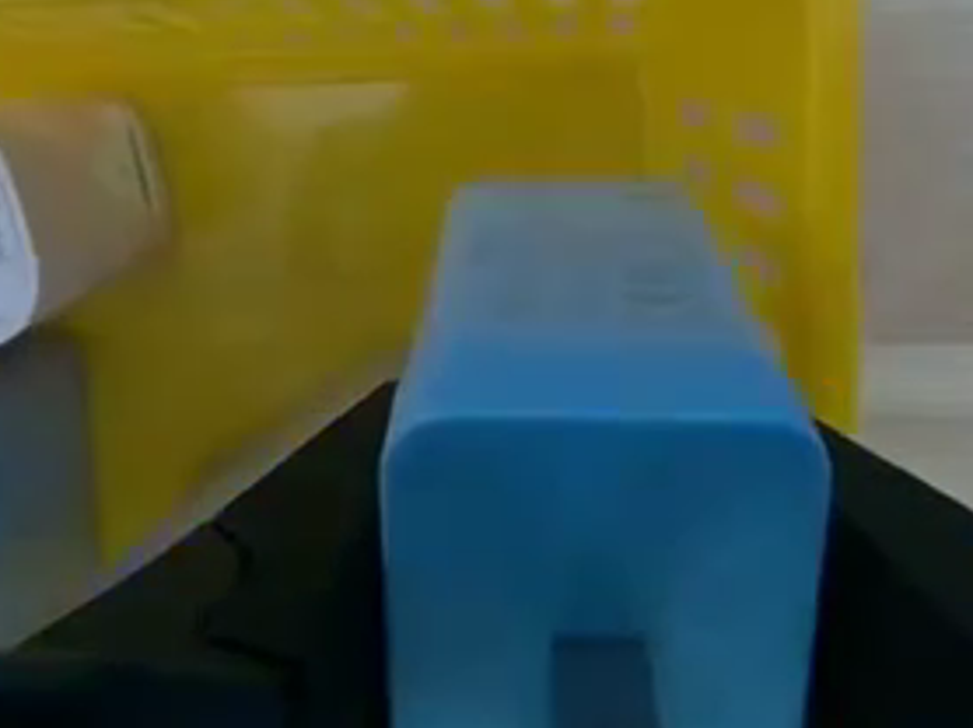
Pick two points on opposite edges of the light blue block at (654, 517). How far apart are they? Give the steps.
Actual size ≈ 2.7 cm
Edges: (383, 517), (824, 517)
Size in the image = 824 - 383 = 441 px
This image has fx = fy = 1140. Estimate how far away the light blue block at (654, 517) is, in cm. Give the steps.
Distance = focal length * actual size / size in the image = 1140 * 2.7 / 441 = 7.0 cm
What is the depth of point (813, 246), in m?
0.11
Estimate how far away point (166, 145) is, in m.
0.16
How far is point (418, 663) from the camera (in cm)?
7.3
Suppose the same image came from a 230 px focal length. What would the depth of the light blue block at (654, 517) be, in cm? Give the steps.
Distance = focal length * actual size / size in the image = 230 * 2.7 / 441 = 1.4 cm
